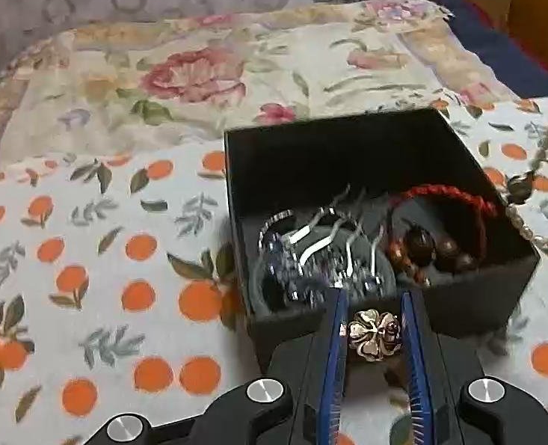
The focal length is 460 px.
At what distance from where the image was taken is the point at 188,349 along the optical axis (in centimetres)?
22.6

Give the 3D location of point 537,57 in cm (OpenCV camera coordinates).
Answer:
(105.6, -67.9, 156.9)

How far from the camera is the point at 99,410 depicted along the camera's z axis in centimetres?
20.3

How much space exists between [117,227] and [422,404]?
10.00 inches

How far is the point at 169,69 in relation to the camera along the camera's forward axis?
3.604ft

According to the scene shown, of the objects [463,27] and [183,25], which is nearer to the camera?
[463,27]

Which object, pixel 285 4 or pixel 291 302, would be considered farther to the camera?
pixel 285 4

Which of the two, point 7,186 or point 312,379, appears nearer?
point 312,379

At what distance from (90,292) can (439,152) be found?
0.224 meters

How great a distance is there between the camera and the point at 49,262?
0.896 feet

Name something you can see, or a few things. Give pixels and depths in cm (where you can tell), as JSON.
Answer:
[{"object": "black open box", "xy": [302, 158], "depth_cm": 26.9}, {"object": "orange-print cloth", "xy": [78, 315], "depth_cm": 24.4}, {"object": "red braided bracelet", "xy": [444, 200]}, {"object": "small rose-gold flower charm", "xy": [374, 334], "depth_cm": 12.4}]

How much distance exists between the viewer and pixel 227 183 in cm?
22.2

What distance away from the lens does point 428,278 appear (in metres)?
0.230

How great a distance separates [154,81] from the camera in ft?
3.445

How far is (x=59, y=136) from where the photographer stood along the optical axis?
0.862 meters

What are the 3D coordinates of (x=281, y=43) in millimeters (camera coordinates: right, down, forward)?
(7, -471, 1156)

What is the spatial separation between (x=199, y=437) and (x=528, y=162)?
1.068 feet

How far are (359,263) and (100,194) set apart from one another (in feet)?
0.639
